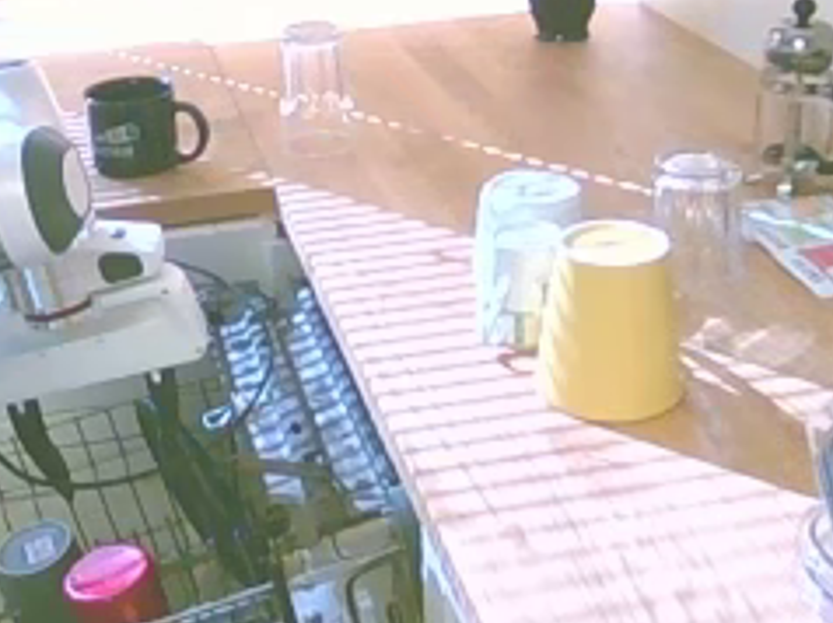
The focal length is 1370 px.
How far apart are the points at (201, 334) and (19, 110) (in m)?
0.224
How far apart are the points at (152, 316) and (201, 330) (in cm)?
3.9
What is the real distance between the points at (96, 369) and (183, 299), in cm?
9.1
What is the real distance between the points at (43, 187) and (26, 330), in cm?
18.8
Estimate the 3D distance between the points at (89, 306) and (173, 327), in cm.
6.5
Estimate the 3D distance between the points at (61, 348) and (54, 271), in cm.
7.6
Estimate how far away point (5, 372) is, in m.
1.050
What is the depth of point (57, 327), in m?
1.041
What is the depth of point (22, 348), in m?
1.043
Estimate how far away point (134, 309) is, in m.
1.037
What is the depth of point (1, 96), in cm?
94.3
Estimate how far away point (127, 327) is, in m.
1.039
